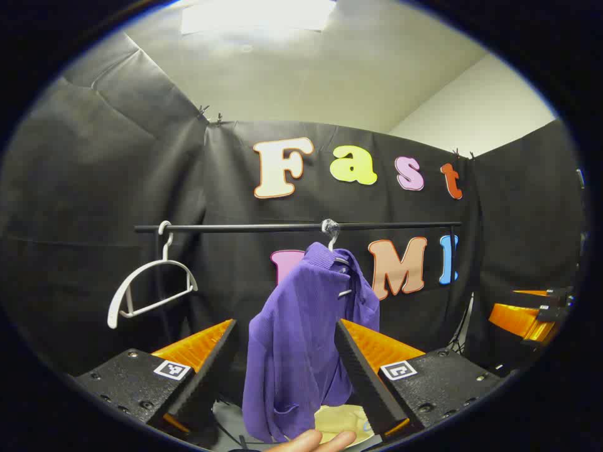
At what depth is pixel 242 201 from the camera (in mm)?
772

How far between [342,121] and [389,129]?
0.681m

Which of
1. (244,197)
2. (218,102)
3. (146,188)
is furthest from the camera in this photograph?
(218,102)

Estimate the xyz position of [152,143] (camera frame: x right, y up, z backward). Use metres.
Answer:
(-0.442, 0.288, -0.431)

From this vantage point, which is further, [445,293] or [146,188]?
[445,293]

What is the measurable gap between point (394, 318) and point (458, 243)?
58.5 centimetres

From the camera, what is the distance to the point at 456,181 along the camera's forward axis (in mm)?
974

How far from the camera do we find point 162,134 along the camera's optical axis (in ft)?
1.568

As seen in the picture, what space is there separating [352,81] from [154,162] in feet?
6.797

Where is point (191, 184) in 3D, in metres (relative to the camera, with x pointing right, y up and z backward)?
(-0.413, 0.180, -0.667)

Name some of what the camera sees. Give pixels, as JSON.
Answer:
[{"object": "bare hanger", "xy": [151, 282]}]

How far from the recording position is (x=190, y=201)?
2.104ft

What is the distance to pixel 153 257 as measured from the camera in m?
0.422

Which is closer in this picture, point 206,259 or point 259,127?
point 206,259

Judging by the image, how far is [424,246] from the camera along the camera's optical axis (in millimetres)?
801

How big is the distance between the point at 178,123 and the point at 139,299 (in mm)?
697

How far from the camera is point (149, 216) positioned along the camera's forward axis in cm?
43.1

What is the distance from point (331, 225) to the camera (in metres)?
0.413
